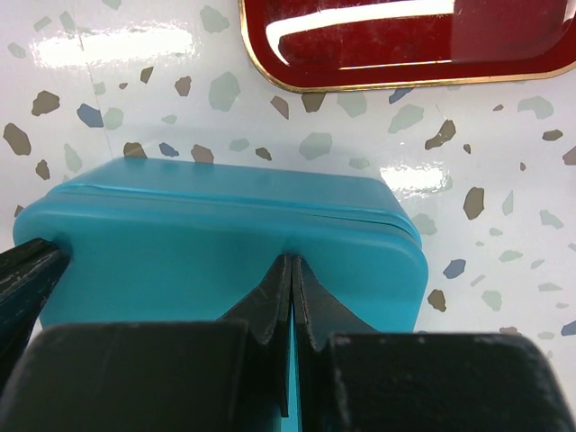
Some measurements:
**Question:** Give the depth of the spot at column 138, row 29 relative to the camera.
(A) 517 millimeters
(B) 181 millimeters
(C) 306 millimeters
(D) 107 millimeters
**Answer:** (B) 181 millimeters

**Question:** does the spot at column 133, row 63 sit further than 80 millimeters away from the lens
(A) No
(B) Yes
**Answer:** (B) Yes

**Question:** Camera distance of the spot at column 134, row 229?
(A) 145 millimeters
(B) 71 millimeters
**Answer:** (A) 145 millimeters

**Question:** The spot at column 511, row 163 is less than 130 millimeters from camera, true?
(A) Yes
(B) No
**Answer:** (B) No

